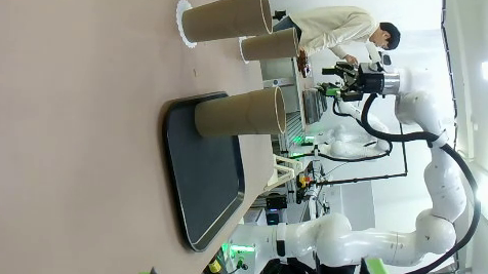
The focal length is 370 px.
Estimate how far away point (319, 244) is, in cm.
107.3
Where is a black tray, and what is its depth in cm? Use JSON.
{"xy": [205, 166], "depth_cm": 70.7}
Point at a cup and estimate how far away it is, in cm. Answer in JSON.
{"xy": [251, 113], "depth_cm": 63.7}
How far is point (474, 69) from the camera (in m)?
3.495
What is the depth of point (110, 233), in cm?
40.8
